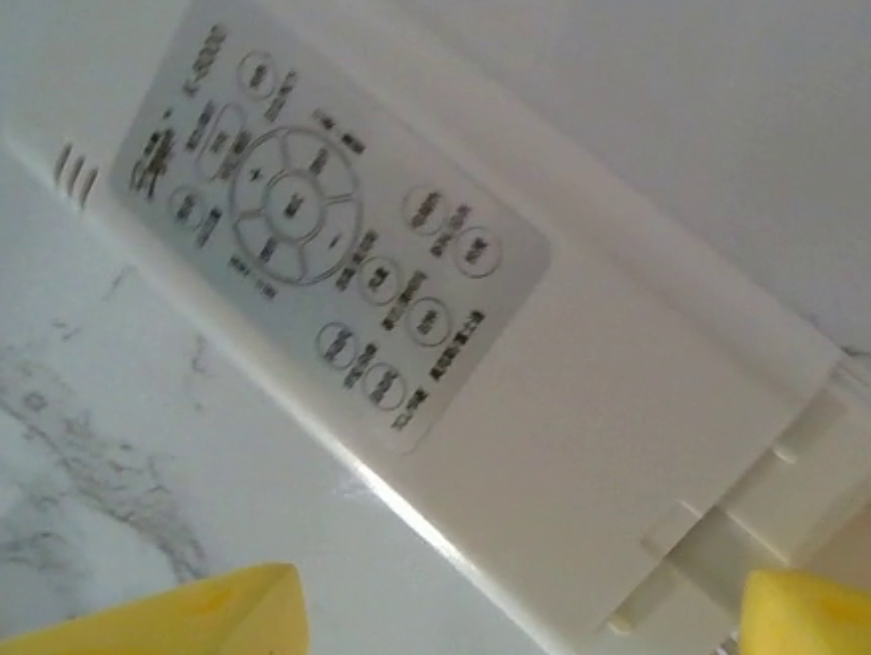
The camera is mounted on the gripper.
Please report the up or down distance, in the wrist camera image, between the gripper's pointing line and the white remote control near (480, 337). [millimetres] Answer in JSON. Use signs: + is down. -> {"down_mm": -27}
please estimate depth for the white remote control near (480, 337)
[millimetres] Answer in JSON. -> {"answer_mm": 97}
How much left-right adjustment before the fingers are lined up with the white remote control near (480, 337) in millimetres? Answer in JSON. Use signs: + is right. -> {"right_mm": -6}
